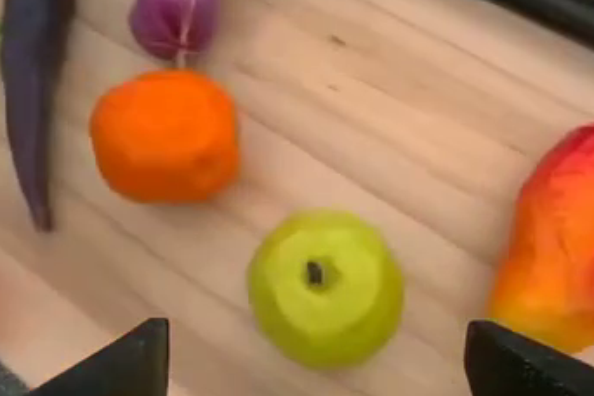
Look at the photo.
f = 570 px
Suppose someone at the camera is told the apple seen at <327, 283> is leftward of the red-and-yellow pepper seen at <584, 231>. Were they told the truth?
yes
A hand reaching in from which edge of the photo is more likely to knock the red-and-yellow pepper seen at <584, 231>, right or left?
right
